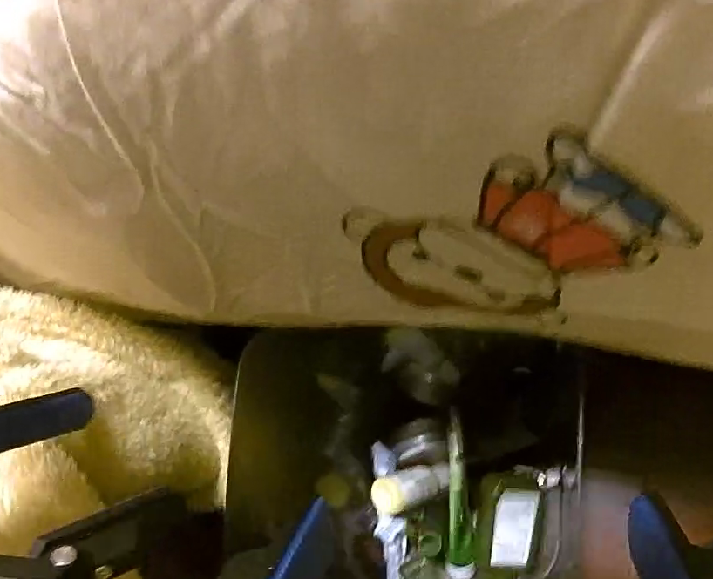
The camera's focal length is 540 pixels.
How far off is the big cream pillow at pixel (x=564, y=57) from whoever took this picture?
85 millimeters
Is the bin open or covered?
The bin is open at the top, with items visible inside.
How far is the spot at pixel (x=256, y=298) from the big cream pillow at pixel (x=564, y=57)?
186 millimeters
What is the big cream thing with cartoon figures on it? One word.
Pillow
From where this photo was taken, how far away is the spot at pixel (x=595, y=298)?
162 millimeters
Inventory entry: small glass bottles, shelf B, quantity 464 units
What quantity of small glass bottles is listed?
The listed quantity is 464 units.
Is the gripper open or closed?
It is open.
If you measured from the camera, would the spot at pixel (x=256, y=298) or the spot at pixel (x=652, y=117) be closer?
the spot at pixel (x=652, y=117)
